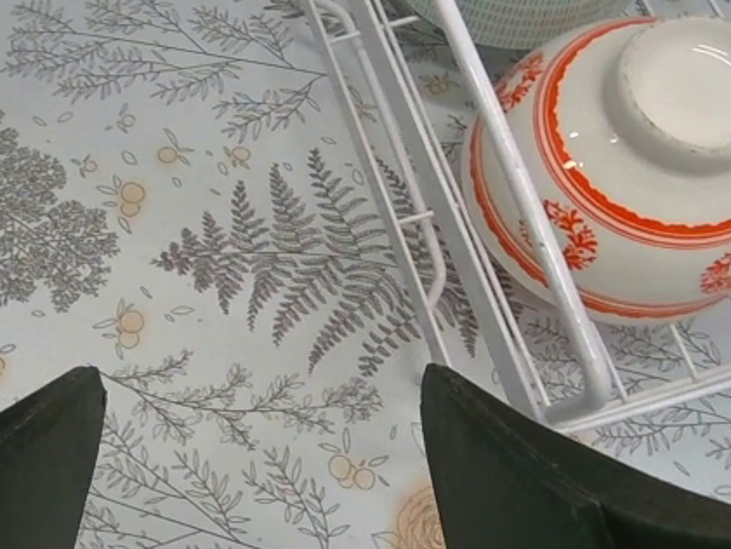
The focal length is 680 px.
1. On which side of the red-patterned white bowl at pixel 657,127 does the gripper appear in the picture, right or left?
left
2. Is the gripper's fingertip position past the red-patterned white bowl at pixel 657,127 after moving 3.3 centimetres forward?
no
